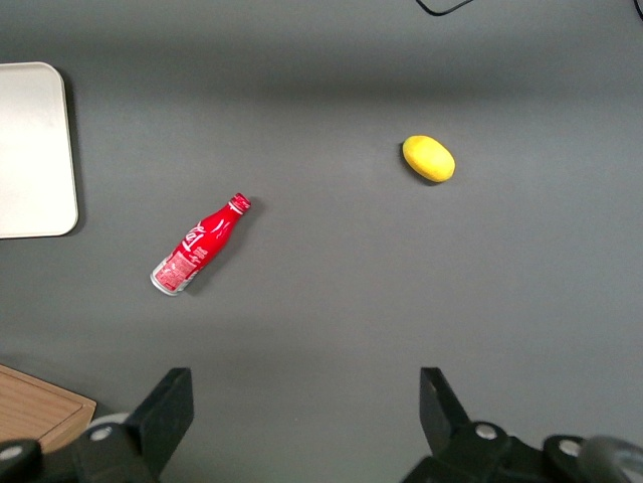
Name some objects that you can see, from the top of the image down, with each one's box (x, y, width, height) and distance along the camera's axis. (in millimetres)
- yellow lemon: [403, 135, 52, 47]; 537 mm
- red bottle: [150, 193, 101, 103]; 543 mm

